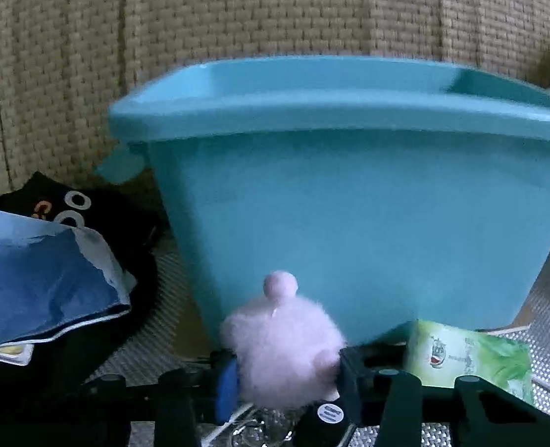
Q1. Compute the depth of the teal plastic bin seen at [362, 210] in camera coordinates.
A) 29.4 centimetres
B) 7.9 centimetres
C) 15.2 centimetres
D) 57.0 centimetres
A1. C) 15.2 centimetres

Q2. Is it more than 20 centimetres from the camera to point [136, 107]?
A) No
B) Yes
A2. A) No

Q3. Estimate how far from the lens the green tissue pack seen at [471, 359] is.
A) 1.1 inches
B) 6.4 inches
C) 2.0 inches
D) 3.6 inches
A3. B) 6.4 inches

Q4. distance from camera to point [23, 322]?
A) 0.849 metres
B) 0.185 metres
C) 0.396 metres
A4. B) 0.185 metres

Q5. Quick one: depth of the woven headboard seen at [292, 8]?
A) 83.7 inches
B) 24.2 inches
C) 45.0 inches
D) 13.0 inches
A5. D) 13.0 inches

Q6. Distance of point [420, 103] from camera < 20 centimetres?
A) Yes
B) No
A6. A) Yes

